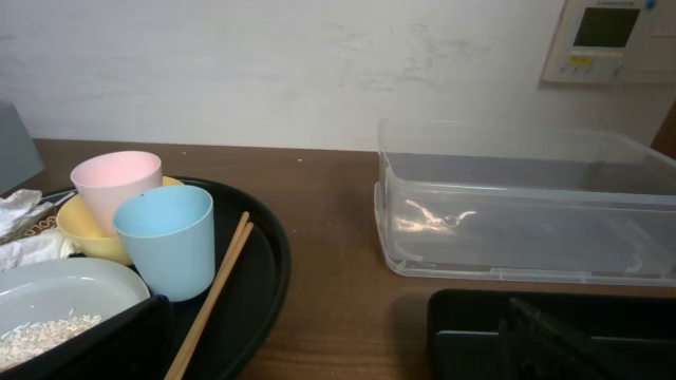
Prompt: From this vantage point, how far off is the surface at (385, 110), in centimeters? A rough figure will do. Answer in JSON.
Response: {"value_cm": 59}

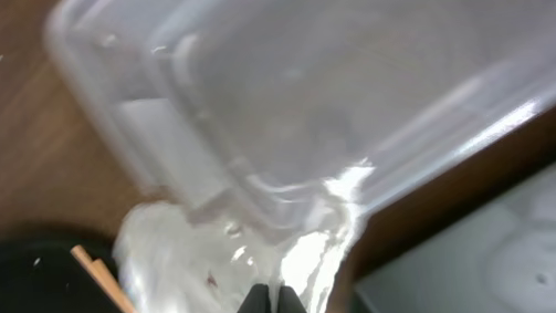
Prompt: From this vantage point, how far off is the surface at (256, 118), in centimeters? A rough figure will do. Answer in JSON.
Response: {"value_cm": 29}

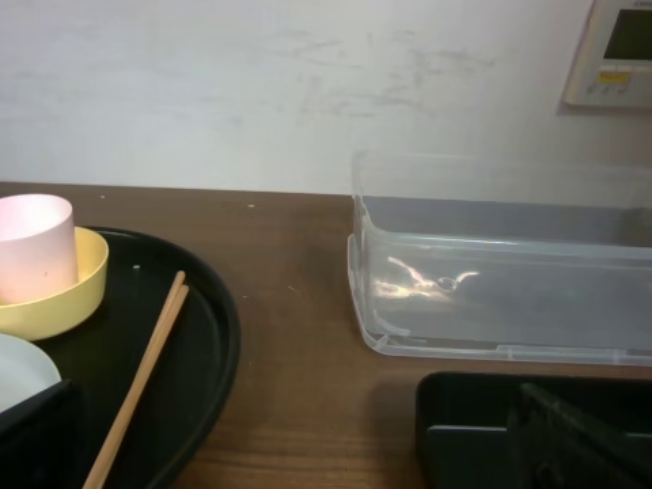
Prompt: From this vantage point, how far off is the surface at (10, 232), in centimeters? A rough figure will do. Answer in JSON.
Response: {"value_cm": 33}

